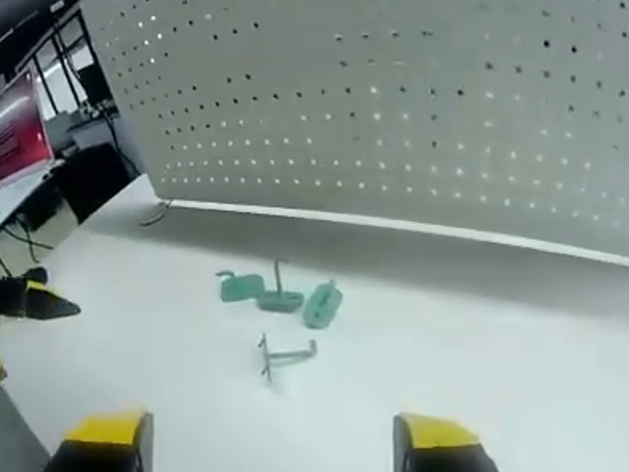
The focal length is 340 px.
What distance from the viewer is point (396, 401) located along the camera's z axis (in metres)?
0.213

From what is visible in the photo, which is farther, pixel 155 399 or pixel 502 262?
pixel 502 262

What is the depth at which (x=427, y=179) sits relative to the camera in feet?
1.042

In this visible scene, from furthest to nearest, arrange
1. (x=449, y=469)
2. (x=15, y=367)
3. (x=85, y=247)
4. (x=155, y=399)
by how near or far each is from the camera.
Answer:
(x=85, y=247) → (x=15, y=367) → (x=155, y=399) → (x=449, y=469)

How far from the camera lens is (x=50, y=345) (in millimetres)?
298

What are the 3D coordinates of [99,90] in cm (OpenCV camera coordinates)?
(-177.5, -130.6, 227.0)

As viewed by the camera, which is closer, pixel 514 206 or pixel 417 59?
pixel 417 59

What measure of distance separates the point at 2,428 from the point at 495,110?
58.6 cm

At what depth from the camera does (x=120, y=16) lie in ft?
1.008

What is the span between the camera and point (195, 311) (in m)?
0.315

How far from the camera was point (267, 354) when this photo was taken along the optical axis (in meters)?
0.262

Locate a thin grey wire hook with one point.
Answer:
(294, 354)

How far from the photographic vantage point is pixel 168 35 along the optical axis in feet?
1.022

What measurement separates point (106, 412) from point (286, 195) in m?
0.308

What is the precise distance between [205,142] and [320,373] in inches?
12.17

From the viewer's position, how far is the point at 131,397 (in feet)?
0.781

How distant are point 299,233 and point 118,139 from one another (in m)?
2.464

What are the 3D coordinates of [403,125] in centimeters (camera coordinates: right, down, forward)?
(8.3, -10.2, 29.3)
